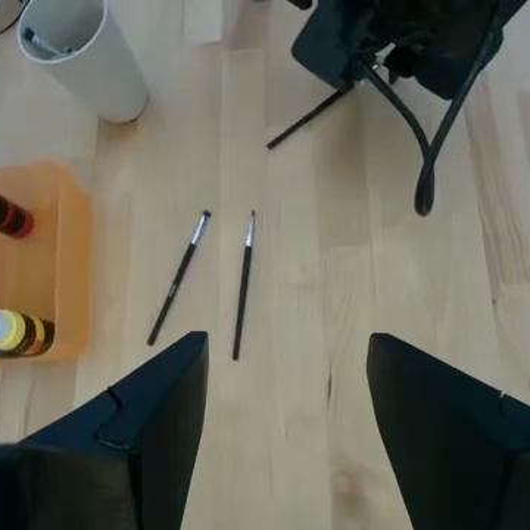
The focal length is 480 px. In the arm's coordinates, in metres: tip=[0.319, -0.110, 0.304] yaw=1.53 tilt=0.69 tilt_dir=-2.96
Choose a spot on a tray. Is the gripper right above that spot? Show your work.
Tray: at (62, 265)
Spot straight below the gripper: (323, 405)
Offset right in the picture ~ -0.220 m
Offset up in the picture ~ 0.119 m
Picture right, in the arm's axes = (cos(yaw), sin(yaw)) = (cos(1.53), sin(1.53)) = (0.041, 0.999)
Picture up, in the arm's axes = (-sin(yaw), cos(yaw)) = (-0.999, 0.041)
Move = offset right * picture right + offset up * picture up = -0.220 * (0.041, 0.999) + 0.119 * (-0.999, 0.041) = (-0.128, -0.215) m
New position = tip + move = (0.319, -0.110) + (-0.128, -0.215) = (0.191, -0.325) m
Distance to move = sqrt((-0.128)**2 + (-0.215)**2) = 0.250 m
Lined up (within 0.02 m)? 0.250 >= 0.02, so no
